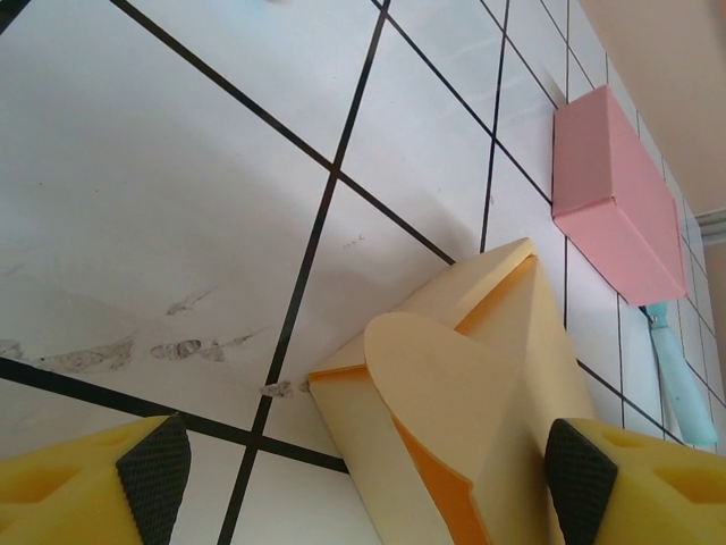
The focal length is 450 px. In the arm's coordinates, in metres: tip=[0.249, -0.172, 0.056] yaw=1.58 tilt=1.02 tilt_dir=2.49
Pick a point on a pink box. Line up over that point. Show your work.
Pink box: pixel (614, 204)
Where the gripper would land: (367, 438)
Error right in the image: about 0.227 m
Error up in the image: about 0.129 m
Image right, in the arm's axes = (cos(yaw), sin(yaw)) = (cos(1.58), sin(1.58)) = (-0.009, 1.000)
Image up, in the arm's axes = (-sin(yaw), cos(yaw)) = (-1.000, -0.009)
Move = error right * image right + error up * image up = 0.227 * (-0.009, 1.000) + 0.129 * (-1.000, -0.009) = (-0.131, 0.226) m
Target = tip + move = (0.249, -0.172) + (-0.131, 0.226) = (0.118, 0.054) m
Length of the move = sqrt((-0.131)^2 + 0.226^2) = 0.261 m
Lined up before moving (within 0.02 m)? 0.261 >= 0.02, so no
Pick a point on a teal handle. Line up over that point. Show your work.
Teal handle: pixel (689, 408)
Where the gripper would land: (367, 438)
Error right in the image: about 0.419 m
Error up in the image: about 0.003 m
Image right, in the arm's axes = (cos(yaw), sin(yaw)) = (cos(1.58), sin(1.58)) = (-0.009, 1.000)
Image up, in the arm's axes = (-sin(yaw), cos(yaw)) = (-1.000, -0.009)
Move = error right * image right + error up * image up = 0.419 * (-0.009, 1.000) + 0.003 * (-1.000, -0.009) = (-0.007, 0.419) m
Target = tip + move = (0.249, -0.172) + (-0.007, 0.419) = (0.242, 0.247) m
Length of the move = sqrt((-0.007)^2 + 0.419^2) = 0.419 m
Lined up before moving (within 0.02 m)? 0.419 >= 0.02, so no
